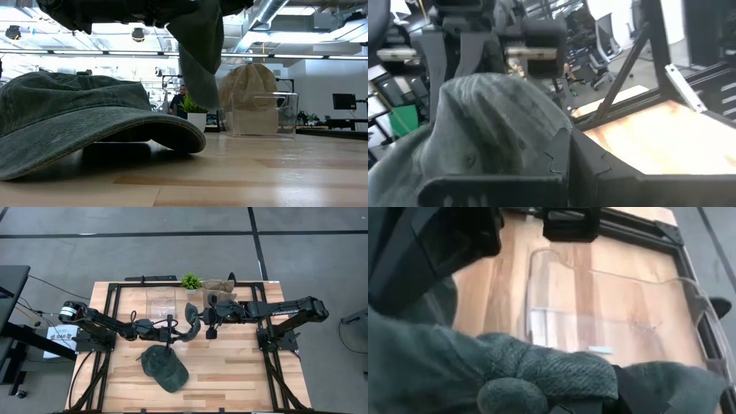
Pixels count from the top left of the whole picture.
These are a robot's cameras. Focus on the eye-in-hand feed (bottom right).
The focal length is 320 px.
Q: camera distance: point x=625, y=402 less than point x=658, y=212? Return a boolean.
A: true
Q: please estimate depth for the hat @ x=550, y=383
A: roughly 0.091 metres
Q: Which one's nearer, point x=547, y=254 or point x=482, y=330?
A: point x=482, y=330
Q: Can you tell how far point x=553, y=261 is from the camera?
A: roughly 0.545 metres
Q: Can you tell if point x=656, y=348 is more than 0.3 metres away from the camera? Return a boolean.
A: true
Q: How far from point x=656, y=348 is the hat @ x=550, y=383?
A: roughly 0.439 metres
